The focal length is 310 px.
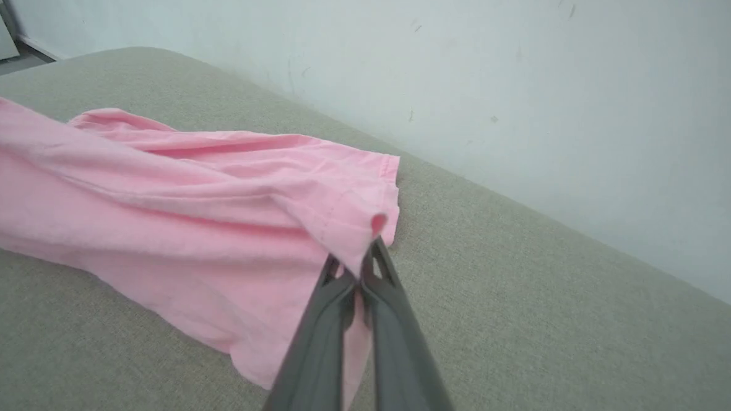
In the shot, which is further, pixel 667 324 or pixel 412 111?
pixel 412 111

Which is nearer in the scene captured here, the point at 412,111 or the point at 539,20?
the point at 539,20

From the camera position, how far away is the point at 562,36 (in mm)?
370

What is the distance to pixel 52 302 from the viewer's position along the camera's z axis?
188mm

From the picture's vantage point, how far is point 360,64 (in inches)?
20.69

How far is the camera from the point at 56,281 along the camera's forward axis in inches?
7.85

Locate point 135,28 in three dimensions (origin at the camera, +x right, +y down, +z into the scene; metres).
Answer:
(-0.598, -0.462, 0.795)

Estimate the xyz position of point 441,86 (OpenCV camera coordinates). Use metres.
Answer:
(0.114, -0.178, 0.472)

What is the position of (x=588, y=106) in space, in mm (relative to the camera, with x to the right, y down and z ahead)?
(278, -123, 386)

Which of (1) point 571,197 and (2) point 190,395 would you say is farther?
(1) point 571,197

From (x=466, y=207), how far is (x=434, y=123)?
0.20 metres

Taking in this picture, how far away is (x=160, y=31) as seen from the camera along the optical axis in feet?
2.47

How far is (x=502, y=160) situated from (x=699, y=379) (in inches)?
12.93

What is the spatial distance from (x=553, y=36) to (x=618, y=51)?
0.237 feet

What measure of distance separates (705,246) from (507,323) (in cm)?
35.1

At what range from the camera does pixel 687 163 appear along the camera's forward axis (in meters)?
0.35

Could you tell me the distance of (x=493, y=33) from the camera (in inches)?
16.02

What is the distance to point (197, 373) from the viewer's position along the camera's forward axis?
17.1 cm

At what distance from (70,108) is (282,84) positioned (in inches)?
13.89

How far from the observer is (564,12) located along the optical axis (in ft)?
1.18

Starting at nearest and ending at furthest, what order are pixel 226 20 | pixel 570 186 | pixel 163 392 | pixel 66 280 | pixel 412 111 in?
pixel 163 392, pixel 66 280, pixel 570 186, pixel 412 111, pixel 226 20

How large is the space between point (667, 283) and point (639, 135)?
176 mm

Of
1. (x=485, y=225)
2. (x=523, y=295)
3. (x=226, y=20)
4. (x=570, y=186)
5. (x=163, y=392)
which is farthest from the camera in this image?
(x=226, y=20)
